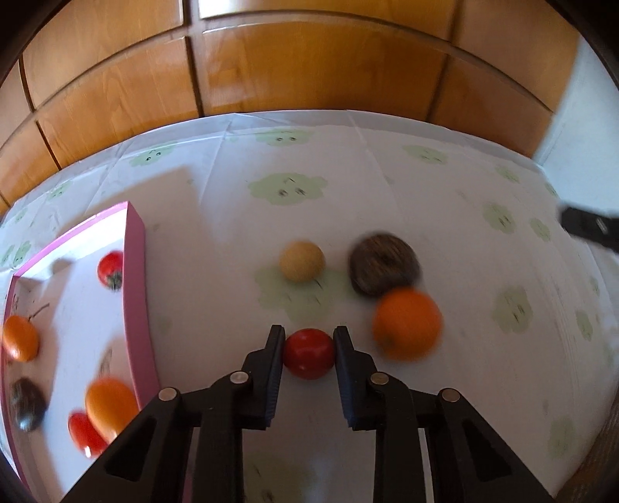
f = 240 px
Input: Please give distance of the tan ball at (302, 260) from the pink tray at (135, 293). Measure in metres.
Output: 0.106
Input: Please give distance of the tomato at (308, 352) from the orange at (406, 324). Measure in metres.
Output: 0.049
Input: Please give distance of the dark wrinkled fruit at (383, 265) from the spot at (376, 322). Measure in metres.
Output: 0.036
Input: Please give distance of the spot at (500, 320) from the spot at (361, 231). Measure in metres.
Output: 0.137
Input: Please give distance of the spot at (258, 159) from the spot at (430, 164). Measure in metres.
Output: 0.200
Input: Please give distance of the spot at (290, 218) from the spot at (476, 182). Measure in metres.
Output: 0.247
